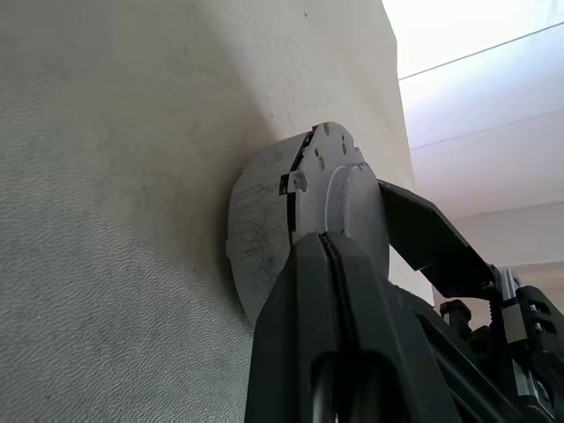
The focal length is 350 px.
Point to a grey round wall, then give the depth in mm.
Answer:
(256, 239), 115 mm

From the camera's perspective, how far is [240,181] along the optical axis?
13.1 cm

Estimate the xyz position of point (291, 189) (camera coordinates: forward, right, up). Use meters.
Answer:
(0.112, 0.003, 0.007)

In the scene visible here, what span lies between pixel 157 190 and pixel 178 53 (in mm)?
56

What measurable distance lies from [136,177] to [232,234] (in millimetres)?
37

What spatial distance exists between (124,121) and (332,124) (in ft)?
0.261

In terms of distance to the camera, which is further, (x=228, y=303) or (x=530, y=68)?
(x=530, y=68)

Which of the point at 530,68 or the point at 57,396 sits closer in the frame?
the point at 57,396

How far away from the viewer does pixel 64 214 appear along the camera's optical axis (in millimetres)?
79

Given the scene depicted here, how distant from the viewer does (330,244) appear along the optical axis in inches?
3.47

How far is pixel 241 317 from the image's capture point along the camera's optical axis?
12.9 cm

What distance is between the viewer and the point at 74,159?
0.084m

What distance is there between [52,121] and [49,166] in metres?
0.012

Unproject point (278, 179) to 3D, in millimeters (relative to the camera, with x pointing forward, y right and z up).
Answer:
(118, -1, 11)

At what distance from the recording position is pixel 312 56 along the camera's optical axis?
0.843ft

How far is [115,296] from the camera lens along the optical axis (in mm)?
87

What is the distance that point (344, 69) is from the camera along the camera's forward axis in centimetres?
33.2

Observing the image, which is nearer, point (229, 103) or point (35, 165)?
point (35, 165)
